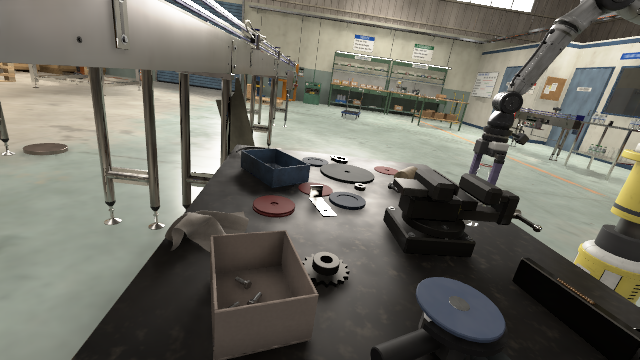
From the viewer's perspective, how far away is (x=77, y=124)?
11.813 ft

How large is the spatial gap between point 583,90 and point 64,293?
34.031ft

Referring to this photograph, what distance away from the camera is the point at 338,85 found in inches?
413.69

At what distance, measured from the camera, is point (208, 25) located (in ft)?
3.555

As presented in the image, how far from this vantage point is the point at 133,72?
1095.6cm

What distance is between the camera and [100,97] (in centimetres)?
143.2

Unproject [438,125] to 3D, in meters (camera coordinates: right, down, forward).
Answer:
(4.025, -1.851, 9.707)

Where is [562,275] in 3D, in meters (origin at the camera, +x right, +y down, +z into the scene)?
(0.556, 0.219, 0.656)

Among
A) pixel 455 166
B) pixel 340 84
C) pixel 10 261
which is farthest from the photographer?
pixel 340 84

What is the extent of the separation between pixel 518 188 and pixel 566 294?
3.676 metres

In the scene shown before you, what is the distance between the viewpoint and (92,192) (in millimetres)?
1981

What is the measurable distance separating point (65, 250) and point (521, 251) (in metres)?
1.884

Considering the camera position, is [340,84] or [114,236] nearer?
[114,236]

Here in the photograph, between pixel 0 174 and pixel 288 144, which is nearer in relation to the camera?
pixel 0 174

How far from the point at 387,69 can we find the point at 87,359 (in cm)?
1191.5

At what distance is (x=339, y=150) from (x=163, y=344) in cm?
391.5

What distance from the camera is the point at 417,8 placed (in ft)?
34.382

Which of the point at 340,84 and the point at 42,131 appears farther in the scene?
the point at 340,84

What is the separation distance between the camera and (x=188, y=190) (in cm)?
167.8

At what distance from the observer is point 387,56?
10.925m

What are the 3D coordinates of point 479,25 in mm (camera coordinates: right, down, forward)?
(5973, -5786, 10704)

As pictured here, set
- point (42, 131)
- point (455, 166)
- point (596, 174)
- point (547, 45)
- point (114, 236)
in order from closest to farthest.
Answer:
point (547, 45) < point (114, 236) < point (42, 131) < point (455, 166) < point (596, 174)

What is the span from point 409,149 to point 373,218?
4.471 meters
